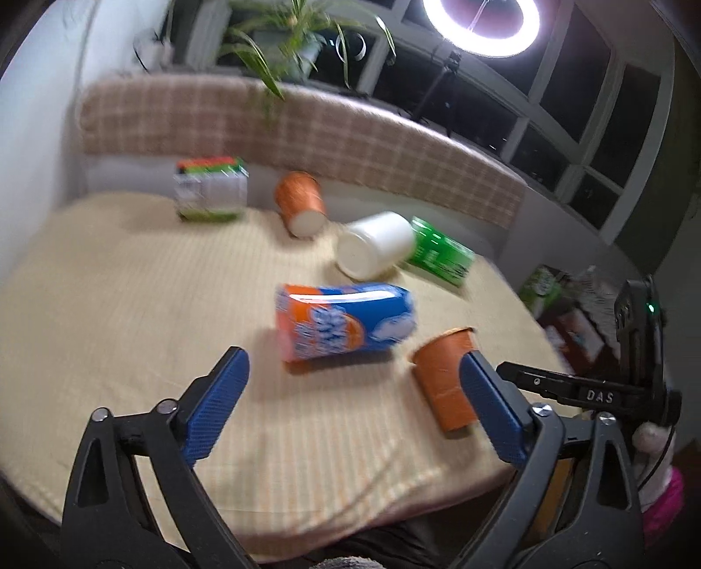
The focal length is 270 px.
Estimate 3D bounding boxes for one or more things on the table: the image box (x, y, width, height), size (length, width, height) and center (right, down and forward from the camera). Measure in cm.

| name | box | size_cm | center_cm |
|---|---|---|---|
| blue and orange can | [276, 283, 140, 79] | [11.9, 4.9, 6.5] | [-0.5, 4.0, 24.0] |

